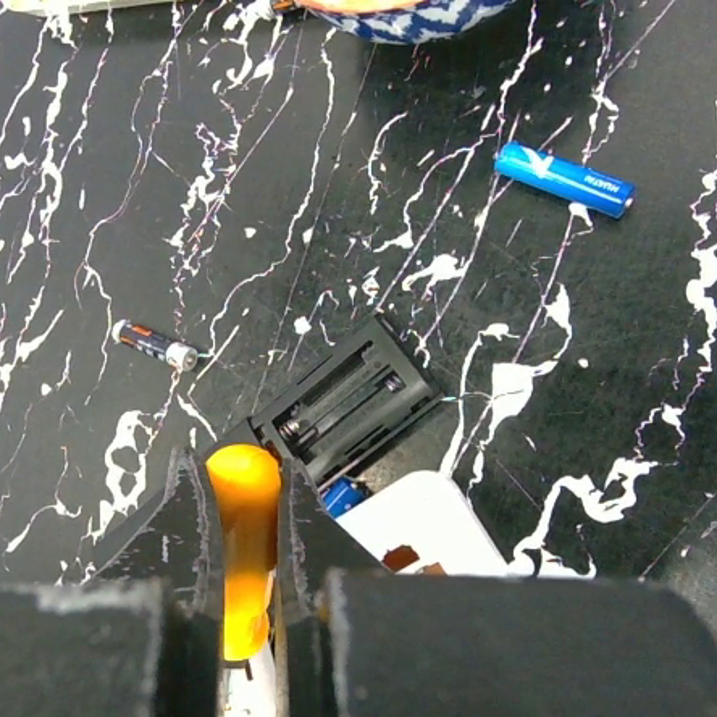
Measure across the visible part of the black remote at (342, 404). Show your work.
Real size ≈ 3.7 cm
Edges: (314, 370), (382, 452)
Apparent size = √((382 - 314)² + (452 - 370)²) = 107 px
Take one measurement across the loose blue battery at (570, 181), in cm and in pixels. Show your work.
Real size ≈ 4.4 cm
Edges: (497, 154), (630, 203)
Apparent size = √((630 - 497)² + (203 - 154)²) = 142 px
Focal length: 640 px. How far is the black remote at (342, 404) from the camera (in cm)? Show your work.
Distance from the camera = focal length · real size / apparent size = 640 · 3.7 / 107 = 22.1 cm
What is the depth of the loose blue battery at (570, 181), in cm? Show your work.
Distance from the camera = focal length · real size / apparent size = 640 · 4.4 / 142 = 19.8 cm
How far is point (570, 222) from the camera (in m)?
0.203
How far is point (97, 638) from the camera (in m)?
0.036
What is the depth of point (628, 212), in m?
0.196
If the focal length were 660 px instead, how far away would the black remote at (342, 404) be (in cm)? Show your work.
Distance from the camera = focal length · real size / apparent size = 660 · 3.7 / 107 = 22.8 cm
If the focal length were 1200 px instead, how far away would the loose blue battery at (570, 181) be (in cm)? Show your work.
Distance from the camera = focal length · real size / apparent size = 1200 · 4.4 / 142 = 37.2 cm
